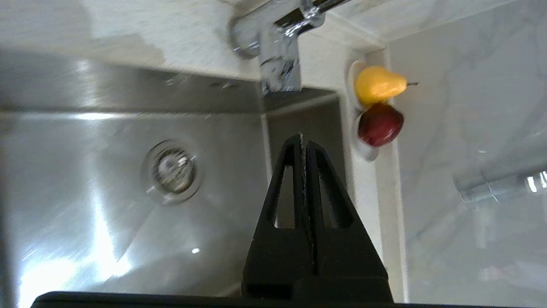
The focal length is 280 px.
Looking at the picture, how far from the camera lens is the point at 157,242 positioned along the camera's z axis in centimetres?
48.8

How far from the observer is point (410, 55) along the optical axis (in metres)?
0.573

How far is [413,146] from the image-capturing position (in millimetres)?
585

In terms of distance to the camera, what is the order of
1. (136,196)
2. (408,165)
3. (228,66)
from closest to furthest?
(228,66), (136,196), (408,165)

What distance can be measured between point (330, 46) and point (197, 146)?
32.1 cm

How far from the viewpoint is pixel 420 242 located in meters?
0.599

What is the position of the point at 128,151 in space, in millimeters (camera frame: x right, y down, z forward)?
(-240, -10, 456)

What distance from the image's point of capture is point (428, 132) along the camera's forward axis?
56.1cm

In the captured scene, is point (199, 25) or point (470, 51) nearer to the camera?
point (199, 25)

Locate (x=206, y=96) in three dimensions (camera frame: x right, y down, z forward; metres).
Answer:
(-0.106, -0.095, 0.432)

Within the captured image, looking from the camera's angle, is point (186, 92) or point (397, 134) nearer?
point (186, 92)

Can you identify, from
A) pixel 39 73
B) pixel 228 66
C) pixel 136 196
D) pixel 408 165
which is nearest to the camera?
pixel 39 73

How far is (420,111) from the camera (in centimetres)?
56.9

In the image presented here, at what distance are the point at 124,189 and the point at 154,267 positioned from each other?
14.7cm

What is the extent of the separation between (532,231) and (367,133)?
0.318 m

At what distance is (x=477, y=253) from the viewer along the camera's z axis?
0.526 meters

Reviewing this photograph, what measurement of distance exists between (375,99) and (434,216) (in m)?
0.272

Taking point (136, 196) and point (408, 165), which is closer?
point (136, 196)

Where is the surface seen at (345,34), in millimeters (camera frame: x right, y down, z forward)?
(132, -226, 510)

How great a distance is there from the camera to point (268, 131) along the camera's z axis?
0.689 meters

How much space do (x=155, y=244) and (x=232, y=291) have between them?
0.217 meters

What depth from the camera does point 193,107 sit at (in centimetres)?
49.6

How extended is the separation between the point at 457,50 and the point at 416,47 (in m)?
0.077
